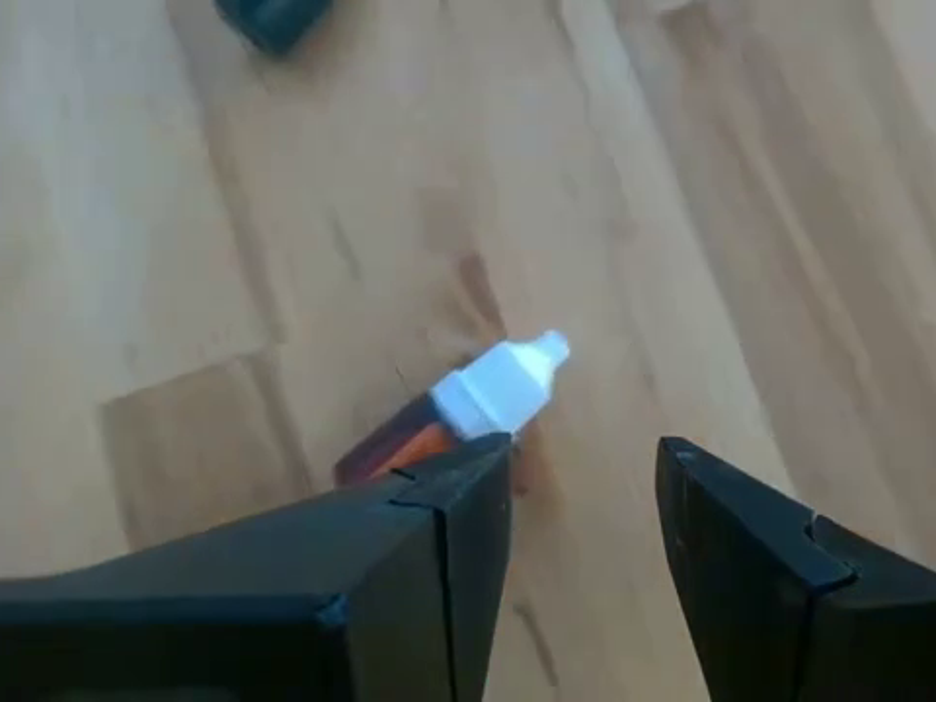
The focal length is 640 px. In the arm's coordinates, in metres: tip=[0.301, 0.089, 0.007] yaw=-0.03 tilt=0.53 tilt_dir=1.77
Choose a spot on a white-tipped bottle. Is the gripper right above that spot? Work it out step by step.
White-tipped bottle: pixel (488, 398)
Spot straight below the gripper: (596, 460)
Gap right in the image ≈ -0.019 m
Gap up in the image ≈ 0.010 m
Image right, in the arm's axes = (cos(yaw), sin(yaw)) = (cos(-0.03), sin(-0.03)) = (1.000, -0.030)
Image up, in the arm's axes = (-sin(yaw), cos(yaw)) = (0.030, 1.000)
Move = gap right * image right + gap up * image up = -0.019 * (1.000, -0.030) + 0.010 * (0.030, 1.000) = (-0.019, 0.011) m
Target = tip + move = (0.301, 0.089) + (-0.019, 0.011) = (0.282, 0.100) m
Distance to move = sqrt((-0.019)^2 + 0.011^2) = 0.022 m
Lined up (within 0.02 m)? 0.022 >= 0.02, so no
